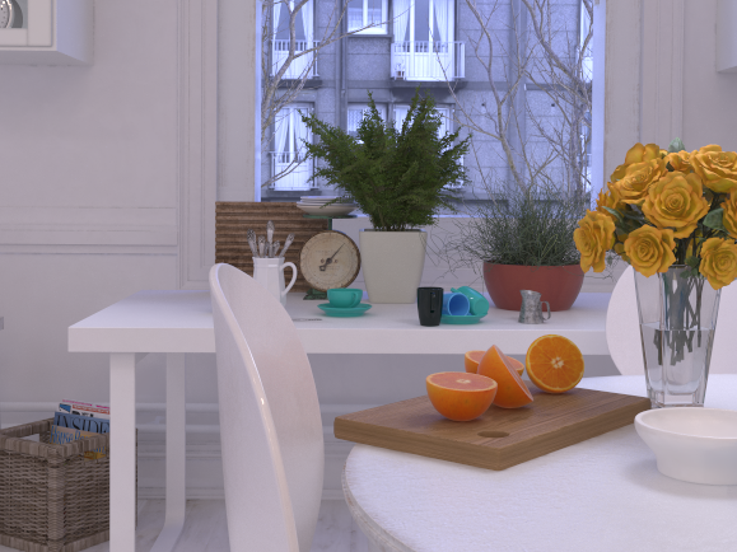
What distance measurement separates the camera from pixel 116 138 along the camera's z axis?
324cm

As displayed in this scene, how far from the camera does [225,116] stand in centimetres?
327

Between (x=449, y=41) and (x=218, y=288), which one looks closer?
(x=218, y=288)

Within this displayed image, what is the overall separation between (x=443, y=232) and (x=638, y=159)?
6.24 ft

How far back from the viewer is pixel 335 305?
2.47m

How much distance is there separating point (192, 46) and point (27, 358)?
40.2 inches

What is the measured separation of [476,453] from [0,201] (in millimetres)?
2432

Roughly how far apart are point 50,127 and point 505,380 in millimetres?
2280

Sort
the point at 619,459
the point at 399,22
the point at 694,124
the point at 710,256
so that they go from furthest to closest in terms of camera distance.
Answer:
the point at 399,22, the point at 694,124, the point at 710,256, the point at 619,459

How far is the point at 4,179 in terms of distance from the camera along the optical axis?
10.7 feet

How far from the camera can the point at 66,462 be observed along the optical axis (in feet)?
9.13

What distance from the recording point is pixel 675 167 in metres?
1.37

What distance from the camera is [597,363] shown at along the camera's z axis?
330 centimetres

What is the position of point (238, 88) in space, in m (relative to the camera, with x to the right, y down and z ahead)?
(-0.38, -0.55, 3.27)

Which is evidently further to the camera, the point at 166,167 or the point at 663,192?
the point at 166,167

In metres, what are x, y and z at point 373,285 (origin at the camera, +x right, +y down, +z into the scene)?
(0.01, 0.02, 2.70)

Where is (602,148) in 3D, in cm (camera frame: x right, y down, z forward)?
(69, -38, 330)

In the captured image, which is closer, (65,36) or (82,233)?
(65,36)

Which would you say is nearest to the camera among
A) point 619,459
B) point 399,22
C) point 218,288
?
point 218,288

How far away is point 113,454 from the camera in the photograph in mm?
2330

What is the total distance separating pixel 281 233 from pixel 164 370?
2.09 feet

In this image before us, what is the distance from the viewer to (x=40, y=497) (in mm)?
2786

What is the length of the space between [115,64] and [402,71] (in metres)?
3.48
